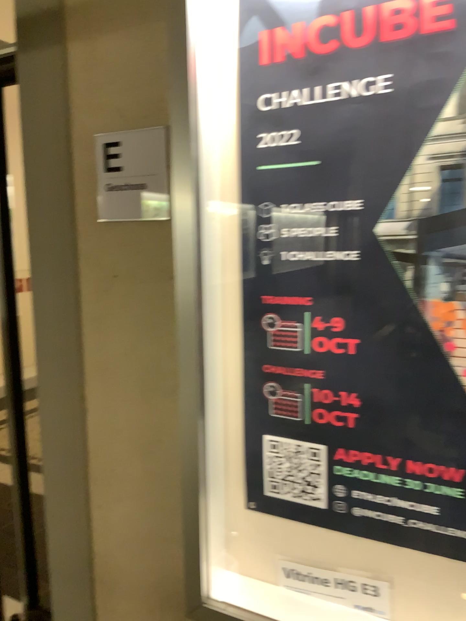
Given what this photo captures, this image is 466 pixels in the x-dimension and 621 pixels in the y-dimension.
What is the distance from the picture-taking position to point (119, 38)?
1238 millimetres

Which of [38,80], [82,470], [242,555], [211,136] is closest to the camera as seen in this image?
[211,136]

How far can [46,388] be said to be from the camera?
148 centimetres

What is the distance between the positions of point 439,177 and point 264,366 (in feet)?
1.67

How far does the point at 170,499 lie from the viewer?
1336 mm

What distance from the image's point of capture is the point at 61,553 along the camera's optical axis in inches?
60.2

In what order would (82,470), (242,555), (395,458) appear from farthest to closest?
(82,470)
(242,555)
(395,458)

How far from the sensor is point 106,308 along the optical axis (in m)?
1.36

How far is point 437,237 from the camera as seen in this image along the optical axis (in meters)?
0.93

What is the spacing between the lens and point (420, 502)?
101cm

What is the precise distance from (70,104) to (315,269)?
0.78 m

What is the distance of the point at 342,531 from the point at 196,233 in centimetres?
69

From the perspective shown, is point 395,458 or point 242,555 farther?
point 242,555

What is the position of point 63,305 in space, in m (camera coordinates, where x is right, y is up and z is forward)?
(-0.46, -0.01, 1.41)

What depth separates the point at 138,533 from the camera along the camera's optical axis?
4.61 feet

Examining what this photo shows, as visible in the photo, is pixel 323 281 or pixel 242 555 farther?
pixel 242 555

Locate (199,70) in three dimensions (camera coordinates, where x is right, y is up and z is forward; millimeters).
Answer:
(-64, 455, 1017)

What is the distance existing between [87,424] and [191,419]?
1.59 ft

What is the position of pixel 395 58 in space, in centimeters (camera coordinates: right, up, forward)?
(29, 44, 93)

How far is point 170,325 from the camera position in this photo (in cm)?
123

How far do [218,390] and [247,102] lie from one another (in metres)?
0.63

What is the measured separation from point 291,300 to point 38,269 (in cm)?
74

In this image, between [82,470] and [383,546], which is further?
[82,470]
